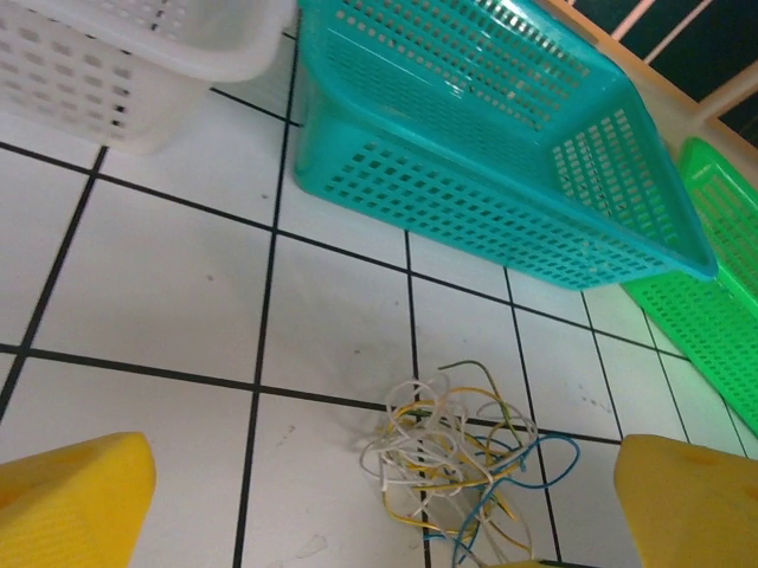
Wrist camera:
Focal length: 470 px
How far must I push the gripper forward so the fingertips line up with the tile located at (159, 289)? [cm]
Roughly 14.0 cm ahead of the tips.
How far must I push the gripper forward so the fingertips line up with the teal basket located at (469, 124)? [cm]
Roughly 42.3 cm ahead of the tips.
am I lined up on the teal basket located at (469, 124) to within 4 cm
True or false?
False.
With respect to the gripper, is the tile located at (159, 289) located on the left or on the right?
left
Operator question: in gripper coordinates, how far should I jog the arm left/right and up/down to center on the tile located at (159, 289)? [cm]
You'd move 11.1 cm left and 3.3 cm down.
